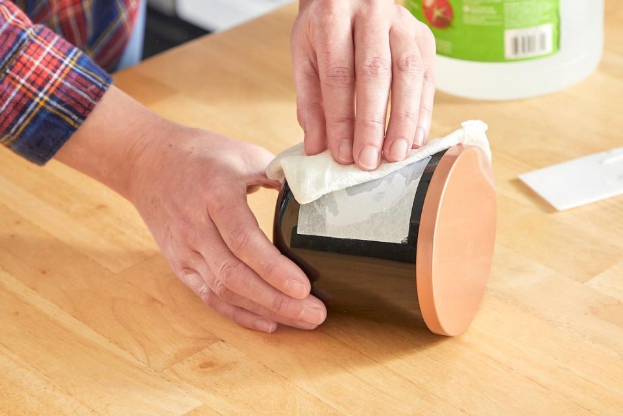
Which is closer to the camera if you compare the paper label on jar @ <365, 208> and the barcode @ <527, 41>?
paper label on jar

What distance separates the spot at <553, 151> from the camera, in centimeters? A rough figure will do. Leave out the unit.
82

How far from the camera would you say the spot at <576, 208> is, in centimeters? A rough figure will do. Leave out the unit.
75

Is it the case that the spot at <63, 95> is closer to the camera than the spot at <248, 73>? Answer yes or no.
Yes

